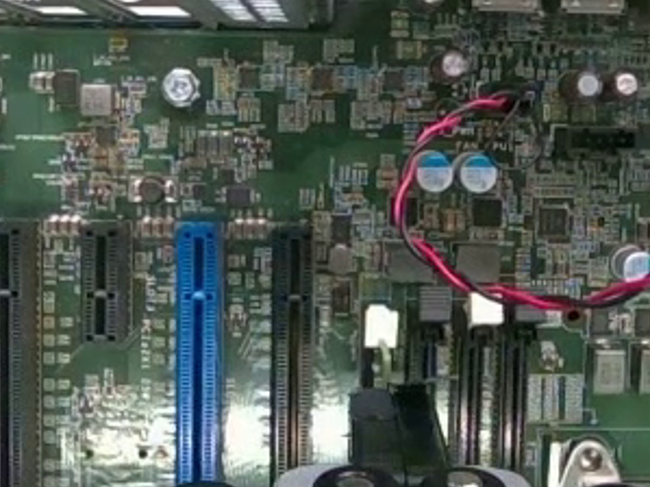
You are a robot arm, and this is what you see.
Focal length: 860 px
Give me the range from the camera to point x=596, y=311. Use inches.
7.6
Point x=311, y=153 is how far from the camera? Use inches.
7.4
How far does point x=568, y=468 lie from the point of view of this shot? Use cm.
19.8
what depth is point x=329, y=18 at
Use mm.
174
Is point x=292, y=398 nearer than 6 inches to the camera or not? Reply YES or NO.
NO
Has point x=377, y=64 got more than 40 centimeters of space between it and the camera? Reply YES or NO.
NO
